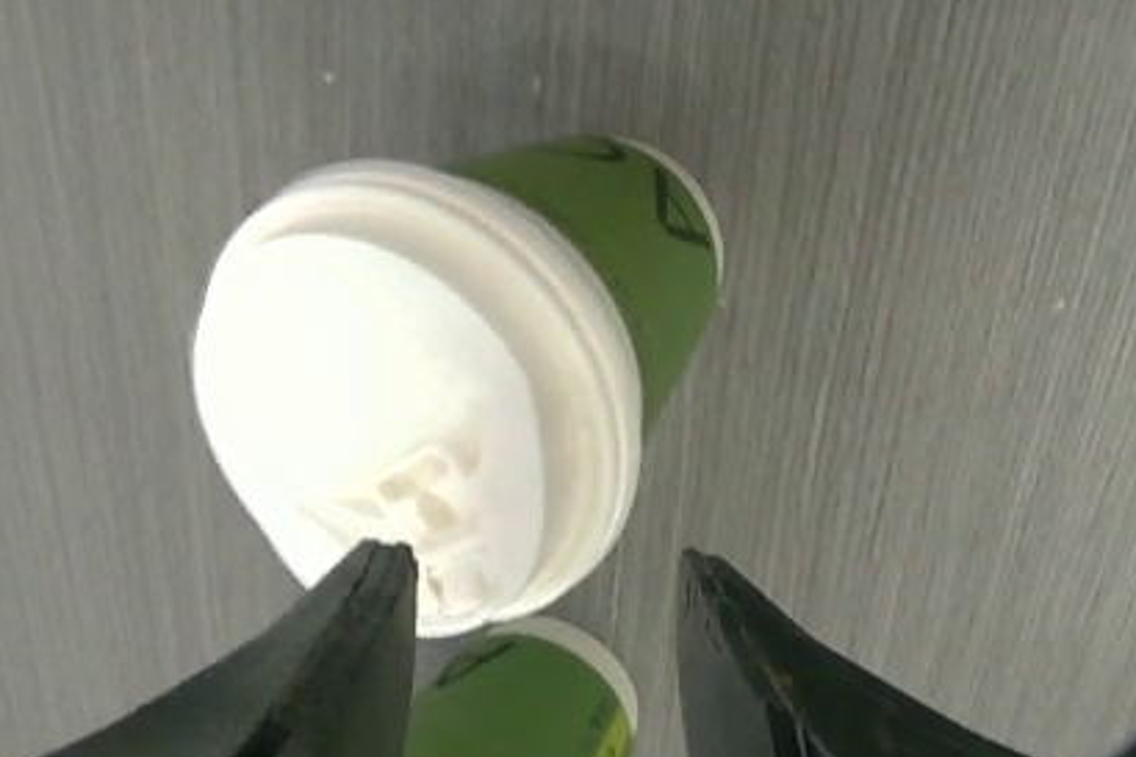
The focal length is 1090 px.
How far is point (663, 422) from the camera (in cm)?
30.9
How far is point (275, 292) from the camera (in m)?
0.190
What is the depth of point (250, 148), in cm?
32.5
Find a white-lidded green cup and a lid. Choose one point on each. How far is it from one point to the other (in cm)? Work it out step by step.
White-lidded green cup: pixel (519, 744), depth ≈ 29.7 cm
Lid: pixel (364, 406), depth ≈ 19.4 cm
Offset across the image ≈ 9.3 cm
Depth offset = 29.7 - 19.4 = 10.3 cm
Straight-line distance = sqrt(offset across the image^2 + depth offset^2) = sqrt(9.3^2 + 10.3^2) = 13.9 cm
